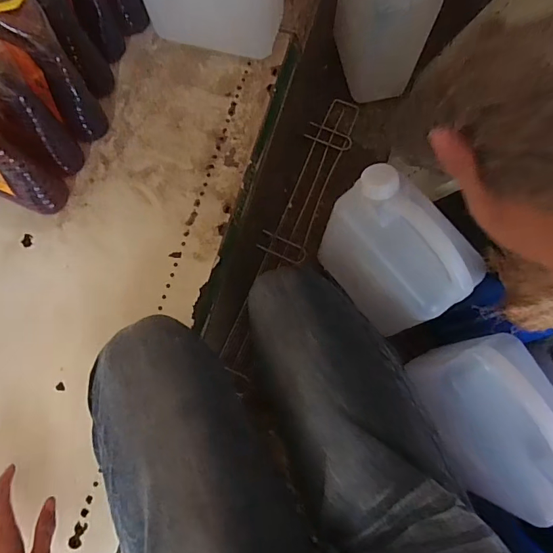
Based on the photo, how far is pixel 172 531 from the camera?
364 mm

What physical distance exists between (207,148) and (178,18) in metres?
0.192

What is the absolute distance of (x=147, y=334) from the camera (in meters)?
0.447

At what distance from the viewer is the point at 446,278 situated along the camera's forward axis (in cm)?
50.0

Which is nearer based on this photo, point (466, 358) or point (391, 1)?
point (466, 358)

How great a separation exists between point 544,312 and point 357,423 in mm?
238

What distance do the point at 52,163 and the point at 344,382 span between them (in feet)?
1.567

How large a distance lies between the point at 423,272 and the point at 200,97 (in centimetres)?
44.1

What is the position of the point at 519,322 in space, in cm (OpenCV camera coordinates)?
(27.0, 5.1, 47.1)

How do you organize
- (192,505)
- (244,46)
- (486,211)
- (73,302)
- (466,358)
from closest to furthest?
(486,211)
(192,505)
(466,358)
(73,302)
(244,46)

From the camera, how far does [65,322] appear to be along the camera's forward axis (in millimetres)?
579

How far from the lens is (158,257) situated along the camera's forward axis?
602 mm

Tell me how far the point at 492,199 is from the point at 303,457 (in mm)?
318

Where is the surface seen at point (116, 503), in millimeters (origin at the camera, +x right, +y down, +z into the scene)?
(-148, 209, 405)

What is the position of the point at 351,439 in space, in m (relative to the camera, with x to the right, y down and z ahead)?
(0.076, 0.164, 0.435)

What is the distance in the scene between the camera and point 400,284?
536mm

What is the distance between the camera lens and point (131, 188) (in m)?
0.635

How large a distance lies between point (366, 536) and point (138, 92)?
0.673m

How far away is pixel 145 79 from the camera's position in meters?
0.682

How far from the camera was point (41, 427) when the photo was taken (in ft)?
1.787

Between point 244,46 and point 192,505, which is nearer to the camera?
point 192,505

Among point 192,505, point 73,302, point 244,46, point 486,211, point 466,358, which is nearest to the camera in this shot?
point 486,211
